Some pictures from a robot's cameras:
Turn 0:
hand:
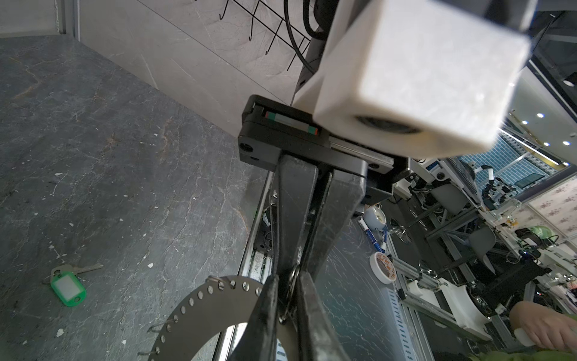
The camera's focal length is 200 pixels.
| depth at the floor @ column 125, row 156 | 44.7 centimetres |
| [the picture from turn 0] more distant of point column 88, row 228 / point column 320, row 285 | Point column 320, row 285 |
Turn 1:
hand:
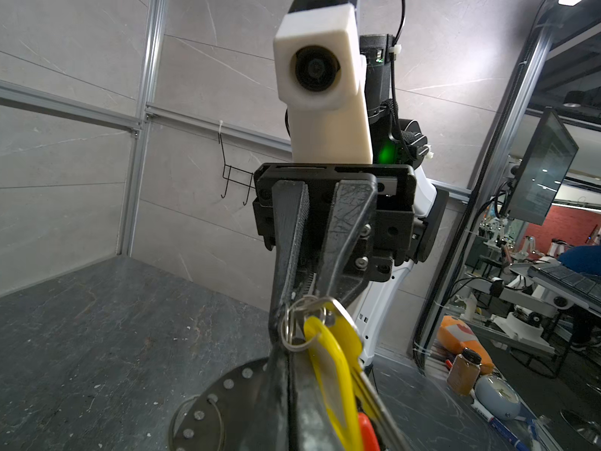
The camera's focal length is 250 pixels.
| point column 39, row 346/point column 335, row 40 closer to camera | Point column 335, row 40 |
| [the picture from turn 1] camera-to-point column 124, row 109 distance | 72.6 centimetres |
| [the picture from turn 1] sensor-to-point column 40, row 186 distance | 57.5 centimetres |
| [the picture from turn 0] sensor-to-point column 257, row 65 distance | 64.4 centimetres |
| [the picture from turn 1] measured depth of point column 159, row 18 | 72.6 centimetres |
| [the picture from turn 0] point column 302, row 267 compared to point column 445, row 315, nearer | Point column 302, row 267 |
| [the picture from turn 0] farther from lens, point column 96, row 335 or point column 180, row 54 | Point column 180, row 54 |
